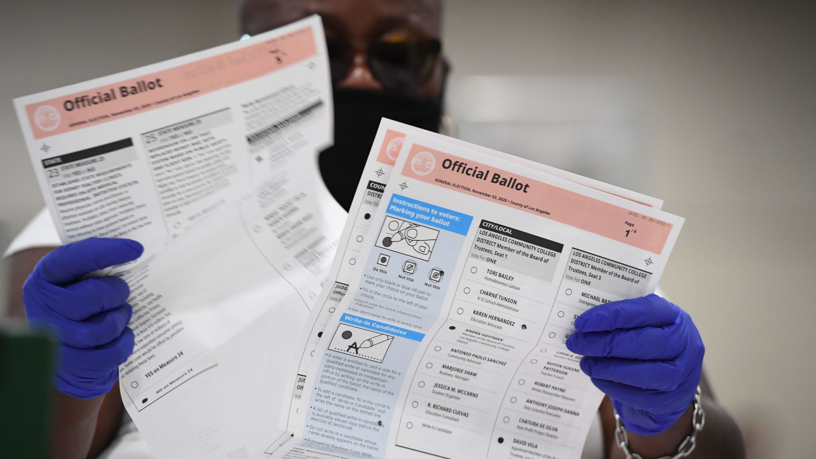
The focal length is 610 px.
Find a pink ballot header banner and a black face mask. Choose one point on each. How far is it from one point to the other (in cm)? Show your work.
Pink ballot header banner: pixel (167, 86), depth ≈ 35.3 cm
Black face mask: pixel (363, 132), depth ≈ 61.3 cm
Difference across the image ≈ 9.5 cm
Depth difference = 61.3 - 35.3 = 26.0 cm
Straight-line distance = √(difference across the image² + depth difference²) = √(9.5² + 26.0²) = 27.7 cm
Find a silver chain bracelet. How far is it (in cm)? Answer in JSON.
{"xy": [683, 445], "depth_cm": 44.5}
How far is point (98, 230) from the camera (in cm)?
35.0
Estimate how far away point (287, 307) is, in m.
0.38
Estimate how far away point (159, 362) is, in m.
0.36
